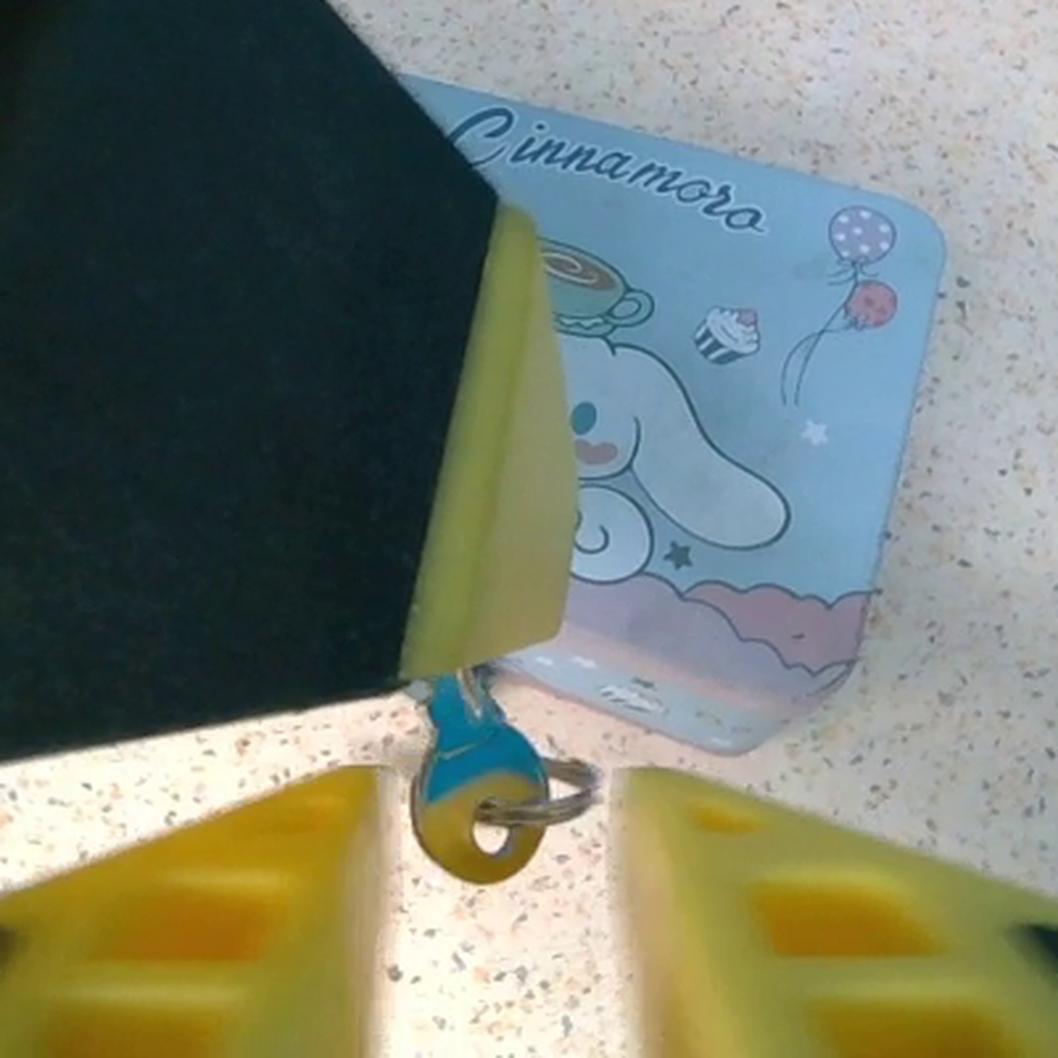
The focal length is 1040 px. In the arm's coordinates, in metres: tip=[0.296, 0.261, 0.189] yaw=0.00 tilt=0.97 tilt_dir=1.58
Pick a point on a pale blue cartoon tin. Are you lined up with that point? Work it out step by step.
Pale blue cartoon tin: pixel (745, 304)
Spot straight below the gripper: (504, 820)
Offset right in the image ≈ 0.055 m
Offset up in the image ≈ 0.127 m
Image right, in the arm's axes = (cos(yaw), sin(yaw)) = (cos(0.00), sin(0.00)) = (1.000, 0.000)
Image up, in the arm's axes = (-sin(yaw), cos(yaw)) = (0.000, 1.000)
Move = offset right × image right + offset up × image up = 0.055 × (1.000, 0.000) + 0.127 × (0.000, 1.000) = (0.055, 0.127) m
Target = tip + move = (0.296, 0.261) + (0.055, 0.127) = (0.351, 0.388) m
Distance to move = √(0.055² + 0.127²) = 0.138 m
Lined up (within 0.02 m)? 0.138 ≥ 0.02, so no
